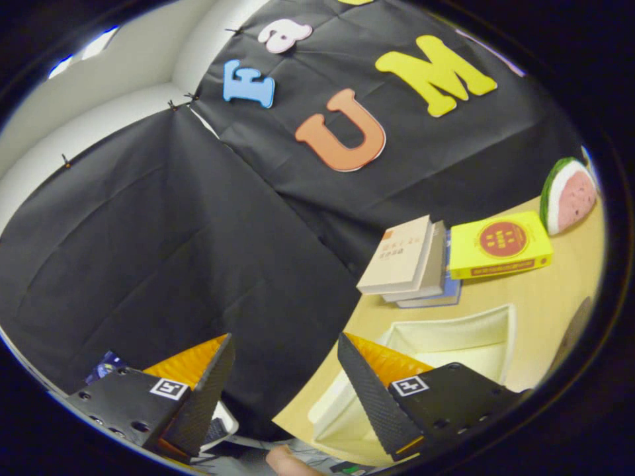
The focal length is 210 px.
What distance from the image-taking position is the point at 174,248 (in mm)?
746

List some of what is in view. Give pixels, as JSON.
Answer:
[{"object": "cream storage box", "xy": [458, 340]}, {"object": "wooden table", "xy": [544, 291]}, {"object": "watermelon-slice toy", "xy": [569, 195]}, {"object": "yellow book", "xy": [500, 244]}]

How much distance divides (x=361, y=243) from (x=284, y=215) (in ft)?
1.29

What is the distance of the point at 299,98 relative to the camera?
70.2 cm

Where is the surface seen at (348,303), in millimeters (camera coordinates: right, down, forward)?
(160, 366, 992)

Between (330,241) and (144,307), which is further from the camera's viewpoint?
(330,241)

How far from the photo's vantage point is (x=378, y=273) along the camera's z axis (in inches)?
21.27

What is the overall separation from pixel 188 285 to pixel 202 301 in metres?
0.10

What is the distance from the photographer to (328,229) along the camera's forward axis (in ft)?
3.35

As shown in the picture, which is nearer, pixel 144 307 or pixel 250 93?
pixel 144 307

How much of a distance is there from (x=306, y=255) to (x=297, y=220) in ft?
0.64

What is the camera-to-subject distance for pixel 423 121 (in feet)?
1.81

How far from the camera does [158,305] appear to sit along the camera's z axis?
0.63 m

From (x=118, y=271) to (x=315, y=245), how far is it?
0.91 m

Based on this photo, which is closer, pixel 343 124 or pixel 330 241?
pixel 343 124

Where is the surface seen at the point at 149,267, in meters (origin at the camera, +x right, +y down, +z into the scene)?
(-0.669, 0.136, 0.655)

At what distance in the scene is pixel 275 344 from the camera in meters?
0.79

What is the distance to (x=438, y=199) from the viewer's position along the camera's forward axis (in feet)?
2.27
